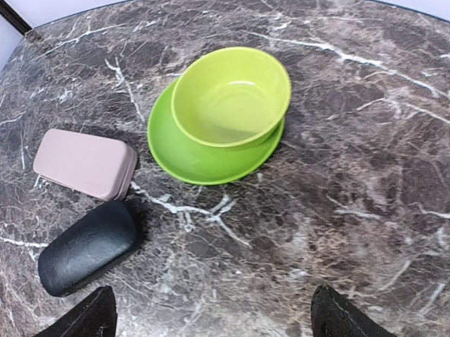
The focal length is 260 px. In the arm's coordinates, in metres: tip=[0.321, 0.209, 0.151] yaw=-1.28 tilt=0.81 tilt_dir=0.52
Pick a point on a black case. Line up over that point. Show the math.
Black case: at (107, 235)
Going straight down, the gripper lands at: (249, 278)
Offset right in the image ≈ -0.137 m
Offset up in the image ≈ 0.038 m
Image right, in the arm's axes = (cos(yaw), sin(yaw)) = (cos(-1.28), sin(-1.28)) = (0.287, -0.958)
Image up, in the arm's axes = (-sin(yaw), cos(yaw)) = (0.958, 0.287)
Move = offset right × image right + offset up × image up = -0.137 × (0.287, -0.958) + 0.038 × (0.958, 0.287) = (-0.003, 0.142) m
New position = tip + move = (0.321, 0.209) + (-0.003, 0.142) = (0.318, 0.351) m
Distance to move = √((-0.003)² + 0.142²) = 0.142 m
Already lined up (within 0.02 m)? 0.142 ≥ 0.02, so no
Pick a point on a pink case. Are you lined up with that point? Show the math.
Pink case: at (93, 165)
Going straight down, the gripper lands at: (249, 278)
Offset right in the image ≈ -0.168 m
Offset up in the image ≈ 0.116 m
Image right, in the arm's axes = (cos(yaw), sin(yaw)) = (cos(-1.28), sin(-1.28)) = (0.287, -0.958)
Image up, in the arm's axes = (-sin(yaw), cos(yaw)) = (0.958, 0.287)
Move = offset right × image right + offset up × image up = -0.168 × (0.287, -0.958) + 0.116 × (0.958, 0.287) = (0.063, 0.194) m
New position = tip + move = (0.321, 0.209) + (0.063, 0.194) = (0.384, 0.403) m
Distance to move = √(0.063² + 0.194²) = 0.204 m
Lined up (within 0.02 m)? 0.204 ≥ 0.02, so no
